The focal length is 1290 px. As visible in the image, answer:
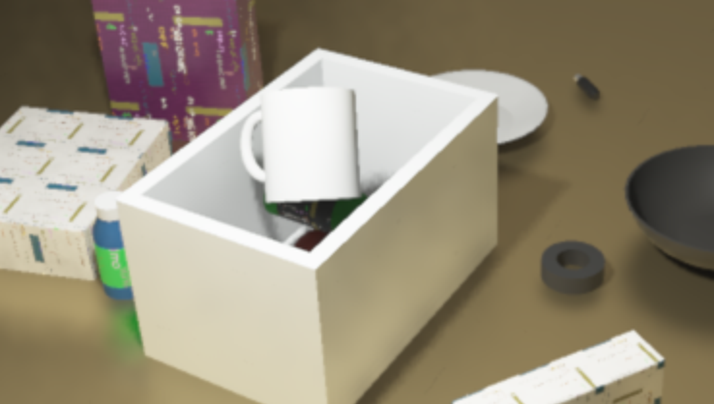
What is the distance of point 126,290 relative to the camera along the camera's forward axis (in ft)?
4.04

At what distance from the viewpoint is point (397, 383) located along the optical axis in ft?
3.66

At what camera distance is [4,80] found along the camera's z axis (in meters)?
1.62

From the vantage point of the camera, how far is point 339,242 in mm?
1004

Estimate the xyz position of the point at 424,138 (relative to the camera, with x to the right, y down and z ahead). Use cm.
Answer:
(6.5, -6.2, 124.0)

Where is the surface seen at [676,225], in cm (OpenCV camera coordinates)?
(31.9, 2.3, 127.9)

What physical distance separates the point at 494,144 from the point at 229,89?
352mm

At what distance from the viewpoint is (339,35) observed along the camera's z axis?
167.3cm

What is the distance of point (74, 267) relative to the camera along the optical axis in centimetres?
126.0

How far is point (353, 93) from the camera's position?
110.4 cm

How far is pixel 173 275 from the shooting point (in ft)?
3.55

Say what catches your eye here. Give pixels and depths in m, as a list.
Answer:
- mug [306, 144]: 1.076 m
